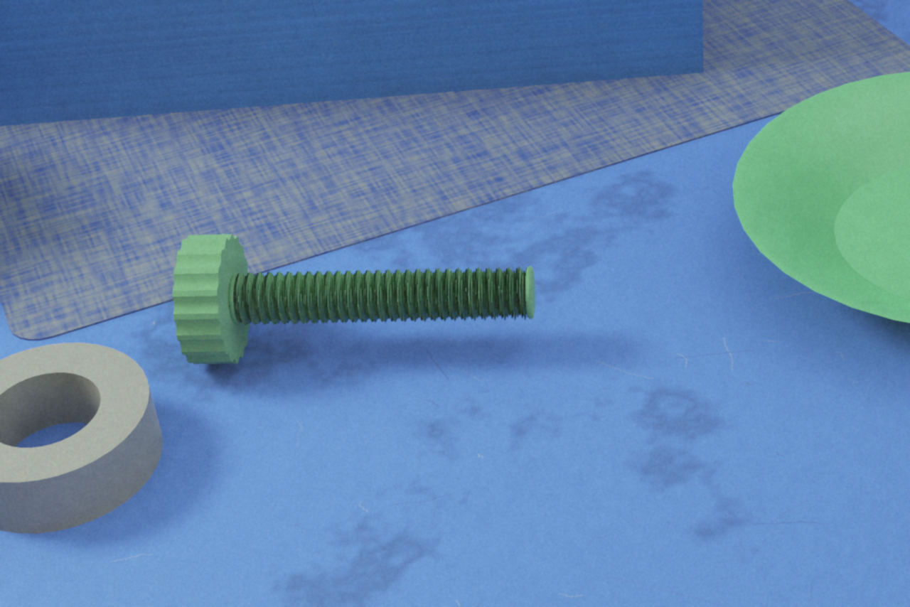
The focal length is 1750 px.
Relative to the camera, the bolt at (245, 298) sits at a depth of 0.512 meters.
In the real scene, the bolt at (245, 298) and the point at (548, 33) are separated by 0.174 meters, point to point.
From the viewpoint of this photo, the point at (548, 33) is 0.624 meters away.
